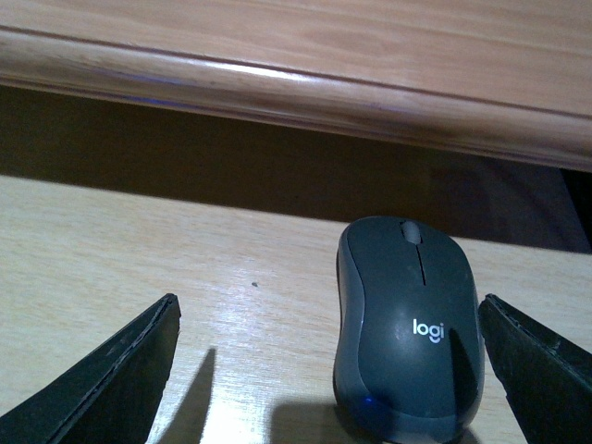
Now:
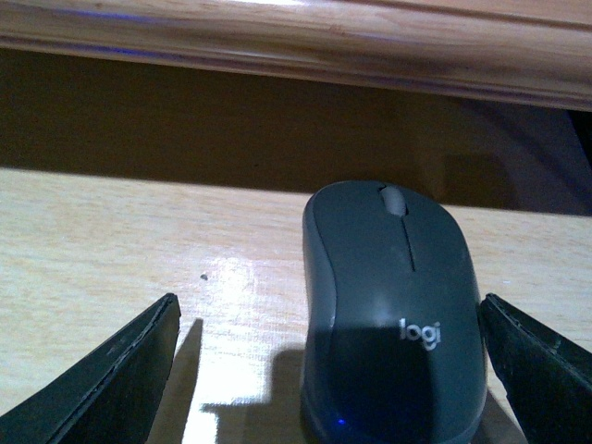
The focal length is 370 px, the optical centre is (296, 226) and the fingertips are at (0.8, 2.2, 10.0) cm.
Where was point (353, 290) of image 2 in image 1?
[378, 298]
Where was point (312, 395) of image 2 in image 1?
[342, 375]
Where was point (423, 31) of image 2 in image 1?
[436, 109]
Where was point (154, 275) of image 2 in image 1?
[215, 280]
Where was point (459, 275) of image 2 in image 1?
[462, 290]
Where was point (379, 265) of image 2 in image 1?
[398, 279]
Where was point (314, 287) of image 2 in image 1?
[347, 295]
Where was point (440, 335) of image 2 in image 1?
[444, 332]
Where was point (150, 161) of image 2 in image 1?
[210, 190]
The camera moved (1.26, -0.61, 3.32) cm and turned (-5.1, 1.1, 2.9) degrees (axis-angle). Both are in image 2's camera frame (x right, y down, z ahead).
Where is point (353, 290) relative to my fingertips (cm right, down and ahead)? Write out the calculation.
In image 1: (378, 298)
Lens distortion: small
Without the rotation = (378, 298) rotated by (5.1, -1.1, -2.9) degrees = (372, 260)
Shift in y = 260 - 290 = -30 px
Pixels from centre = 260 - 226 = 34 px
Depth = (focal length * move down - pixels from centre * move ahead) / shift = (370 * (-0.61) - 34 * 3.32) / (-30) = (-225.7 - 112.88) / (-30) = -338.58 / (-30) = 11.3 cm
Right of the camera = (x - centre x) * depth / focal length = (353 - 296) * 11.3 / 370 = 1.7 cm
Down from the camera = (y - centre y) * depth / focal length = (290 - 226) * 11.3 / 370 = 2.0 cm
Offset = (right, down, depth) - fingertips = (1.7, 2.0, 11.3) - (0.8, 2.2, 10.0) = (0.9, -0.2, 1.3) cm
Between the fingers? maybe
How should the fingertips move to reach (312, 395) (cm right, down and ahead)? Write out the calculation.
In image 1: (342, 375)
Lens distortion: small
Without the rotation = (342, 375) rotated by (5.1, -1.1, -2.9) degrees = (340, 335)
Shift in y = 335 - 395 = -60 px
Pixels from centre = 335 - 226 = 109 px
Depth = (focal length * move down - pixels from centre * move ahead) / shift = (370 * (-0.61) - 109 * 3.32) / (-60) = (-225.7 - 361.88) / (-60) = -587.58 / (-60) = 9.8 cm
Right of the camera = (x - centre x) * depth / focal length = (312 - 296) * 9.8 / 370 = 0.4 cm
Down from the camera = (y - centre y) * depth / focal length = (395 - 226) * 9.8 / 370 = 4.5 cm
Offset = (right, down, depth) - fingertips = (0.4, 4.5, 9.8) - (0.8, 2.2, 10.0) = (-0.4, 2.3, -0.2) cm
Between the fingers? no
